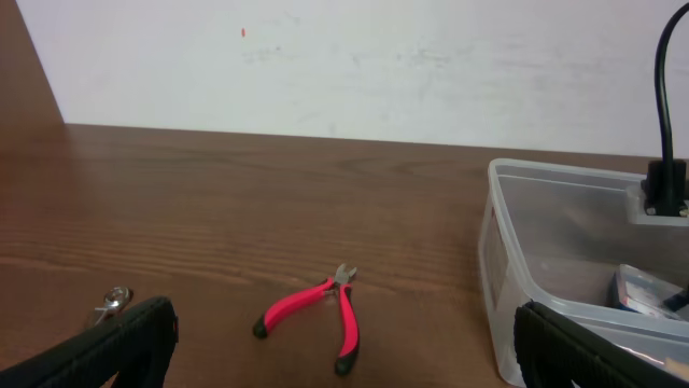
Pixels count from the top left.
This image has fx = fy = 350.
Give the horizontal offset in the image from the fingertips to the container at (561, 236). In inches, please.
right by 9 inches
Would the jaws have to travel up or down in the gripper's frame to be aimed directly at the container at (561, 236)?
down
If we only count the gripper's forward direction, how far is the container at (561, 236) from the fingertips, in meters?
approximately 0.24 meters
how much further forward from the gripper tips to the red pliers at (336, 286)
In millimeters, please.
approximately 180 millimeters
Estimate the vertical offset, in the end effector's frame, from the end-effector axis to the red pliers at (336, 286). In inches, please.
down by 6 inches
